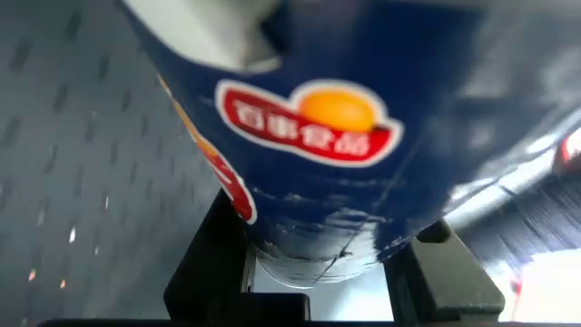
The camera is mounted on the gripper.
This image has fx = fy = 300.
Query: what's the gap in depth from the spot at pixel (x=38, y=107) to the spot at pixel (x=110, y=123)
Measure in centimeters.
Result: 3.4 centimeters
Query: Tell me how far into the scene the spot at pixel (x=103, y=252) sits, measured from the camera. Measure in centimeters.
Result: 21.5 centimeters
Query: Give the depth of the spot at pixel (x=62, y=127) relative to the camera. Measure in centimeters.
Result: 14.7 centimeters
